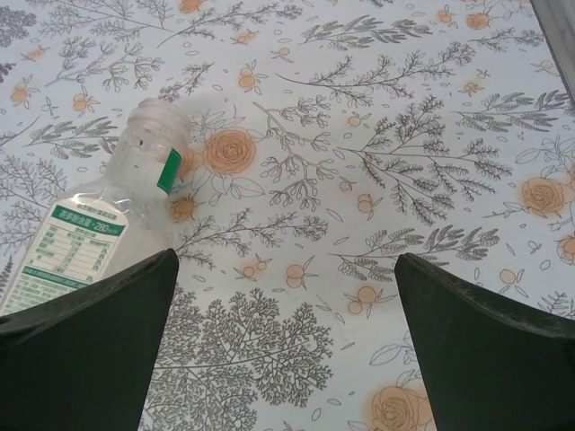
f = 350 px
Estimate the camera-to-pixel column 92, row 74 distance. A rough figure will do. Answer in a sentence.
Pixel column 92, row 74 appears at a camera distance of 0.30m.
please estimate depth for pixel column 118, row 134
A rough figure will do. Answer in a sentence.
Pixel column 118, row 134 has a depth from the camera of 0.28m.
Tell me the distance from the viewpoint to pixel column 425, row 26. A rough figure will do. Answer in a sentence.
The depth of pixel column 425, row 26 is 0.30m.
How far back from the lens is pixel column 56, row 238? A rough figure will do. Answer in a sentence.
Pixel column 56, row 238 is at a depth of 0.18m.
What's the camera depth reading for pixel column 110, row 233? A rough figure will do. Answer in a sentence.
The z-distance from the camera to pixel column 110, row 233 is 0.19m.
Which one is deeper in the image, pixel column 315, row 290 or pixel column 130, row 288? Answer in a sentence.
Of pixel column 130, row 288 and pixel column 315, row 290, the one with the larger depth is pixel column 315, row 290.
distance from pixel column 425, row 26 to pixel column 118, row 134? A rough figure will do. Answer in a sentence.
The segment joining pixel column 425, row 26 and pixel column 118, row 134 has a length of 0.27m.
